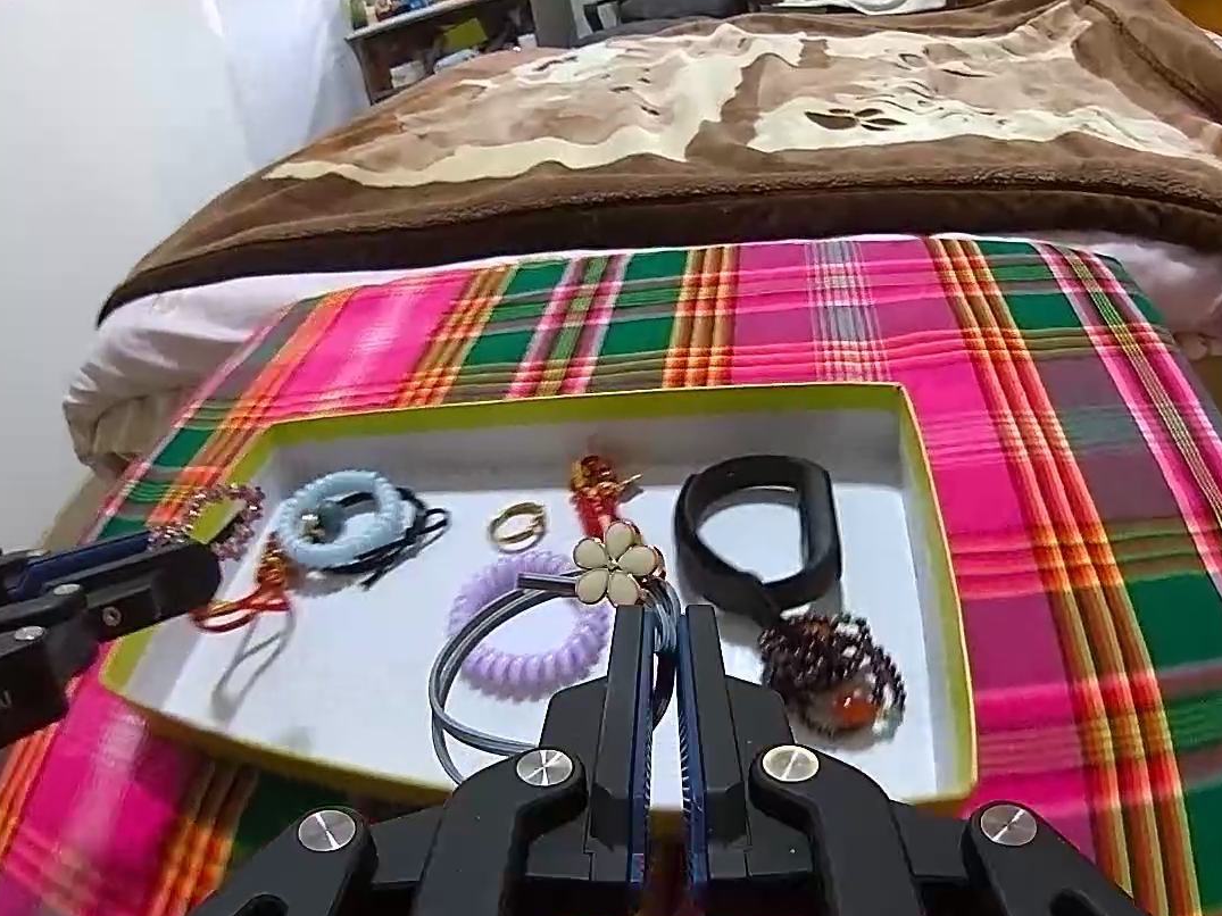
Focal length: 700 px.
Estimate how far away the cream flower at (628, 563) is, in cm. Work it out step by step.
Actual size: about 1.6 cm
Opposite edges: (575, 563), (659, 563)
Size in the image = 659 - 575 = 84 px
Distance = focal length * actual size / size in the image = 700 * 1.6 / 84 = 13.3 cm
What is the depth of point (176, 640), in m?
0.23
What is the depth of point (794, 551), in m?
0.23
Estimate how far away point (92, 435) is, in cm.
67.5
